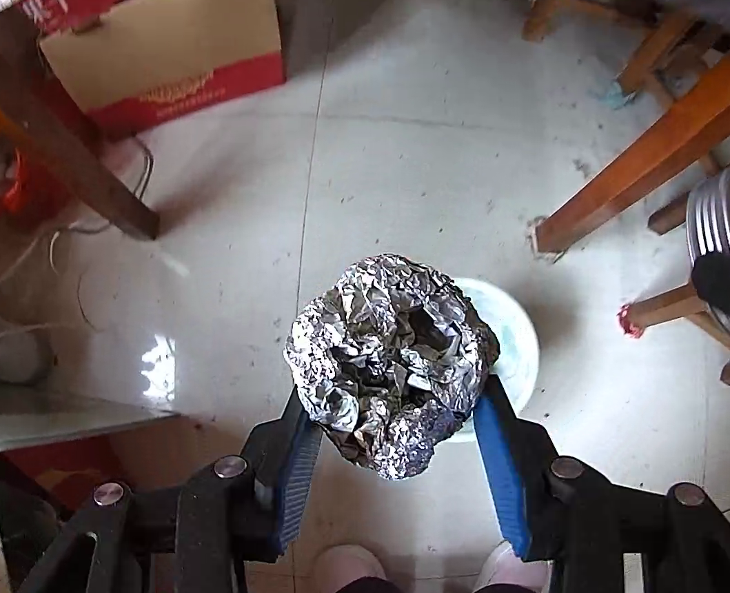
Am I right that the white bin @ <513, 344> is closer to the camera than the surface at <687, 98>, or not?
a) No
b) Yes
a) No

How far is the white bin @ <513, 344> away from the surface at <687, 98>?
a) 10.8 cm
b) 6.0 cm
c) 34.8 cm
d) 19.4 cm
c) 34.8 cm

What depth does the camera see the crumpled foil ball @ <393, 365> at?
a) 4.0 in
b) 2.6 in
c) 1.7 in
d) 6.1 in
a) 4.0 in

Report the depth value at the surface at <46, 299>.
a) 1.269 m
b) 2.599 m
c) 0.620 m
c) 0.620 m

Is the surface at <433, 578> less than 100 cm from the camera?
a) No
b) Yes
b) Yes

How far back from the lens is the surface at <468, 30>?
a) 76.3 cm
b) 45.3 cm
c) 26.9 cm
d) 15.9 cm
a) 76.3 cm

